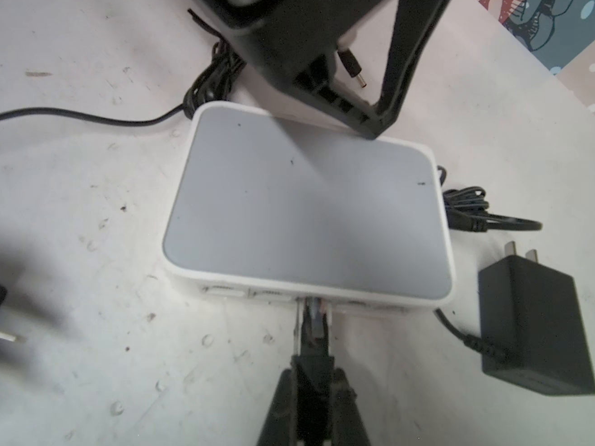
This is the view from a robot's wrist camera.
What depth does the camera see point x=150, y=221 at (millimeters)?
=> About 119 millimeters.
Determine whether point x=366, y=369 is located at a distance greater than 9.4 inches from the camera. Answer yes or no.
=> No.
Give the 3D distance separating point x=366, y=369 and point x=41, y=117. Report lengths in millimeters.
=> About 157 millimeters.
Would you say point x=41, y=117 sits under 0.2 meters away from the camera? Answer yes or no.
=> Yes.
